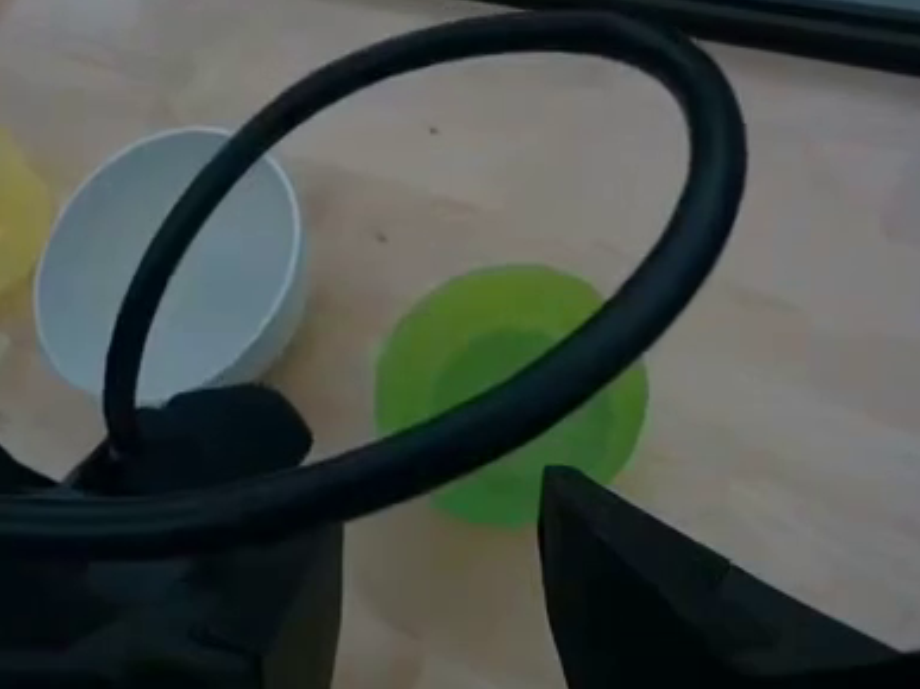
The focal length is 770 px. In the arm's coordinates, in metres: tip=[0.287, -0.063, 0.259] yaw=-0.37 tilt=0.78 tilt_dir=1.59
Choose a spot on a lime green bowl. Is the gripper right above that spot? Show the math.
Lime green bowl: pixel (500, 314)
Going straight down, the gripper lands at: (591, 597)
Error right in the picture ~ -0.030 m
Error up in the picture ~ 0.136 m
Picture right, in the arm's axes = (cos(yaw), sin(yaw)) = (cos(-0.37), sin(-0.37)) = (0.932, -0.362)
Picture up, in the arm's axes = (-sin(yaw), cos(yaw)) = (0.362, 0.932)
Move = error right * picture right + error up * picture up = -0.030 * (0.932, -0.362) + 0.136 * (0.362, 0.932) = (0.021, 0.138) m
Goal = tip + move = (0.287, -0.063) + (0.021, 0.138) = (0.308, 0.075) m
Length of the move = sqrt(0.021**2 + 0.138**2) = 0.140 m
Lined up (within 0.02 m)? 0.140 >= 0.02, so no
